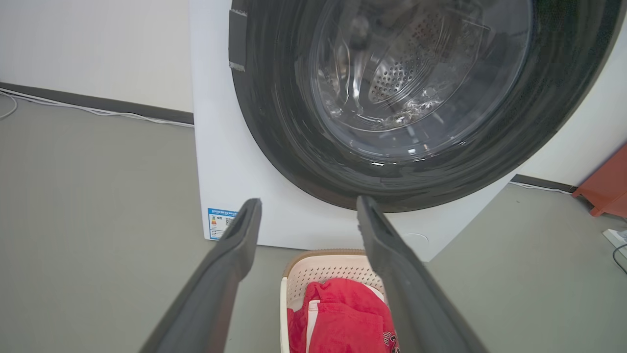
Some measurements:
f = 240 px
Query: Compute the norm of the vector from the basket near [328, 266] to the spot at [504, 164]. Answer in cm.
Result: 37.6 centimeters
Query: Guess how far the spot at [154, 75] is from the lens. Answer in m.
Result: 0.923 meters
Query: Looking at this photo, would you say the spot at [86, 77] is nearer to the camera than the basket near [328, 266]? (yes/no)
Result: no
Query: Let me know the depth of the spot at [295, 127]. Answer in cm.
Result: 38.3 centimeters
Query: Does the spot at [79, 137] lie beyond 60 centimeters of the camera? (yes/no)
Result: yes
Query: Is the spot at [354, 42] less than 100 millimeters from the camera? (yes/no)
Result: no
